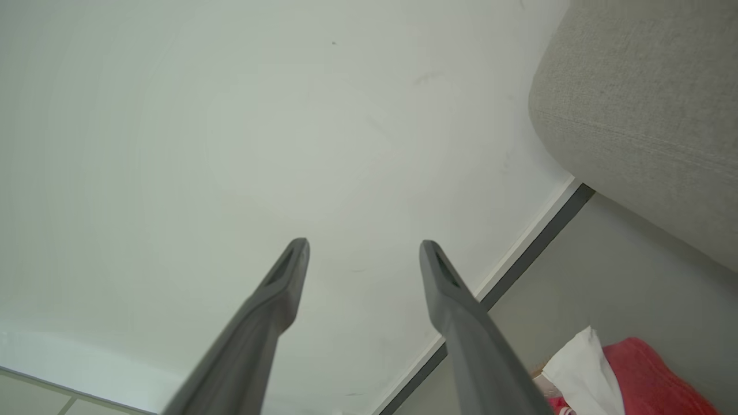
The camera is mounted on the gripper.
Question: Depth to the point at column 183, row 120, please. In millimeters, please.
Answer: 507 mm.

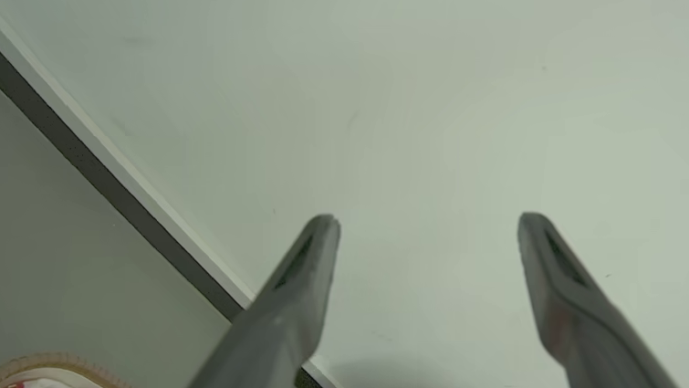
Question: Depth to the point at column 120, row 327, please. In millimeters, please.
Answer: 621 mm.

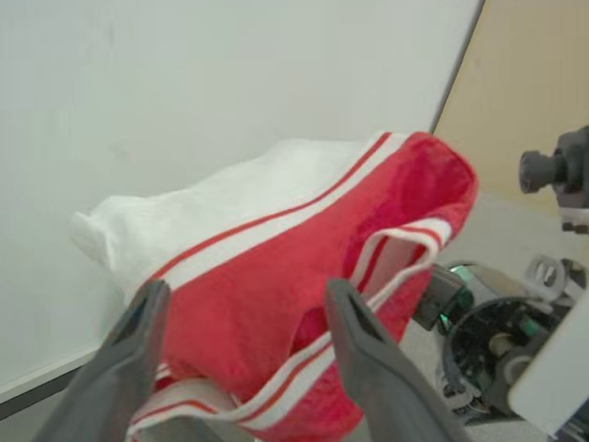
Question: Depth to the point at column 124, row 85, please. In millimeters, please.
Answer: 538 mm.

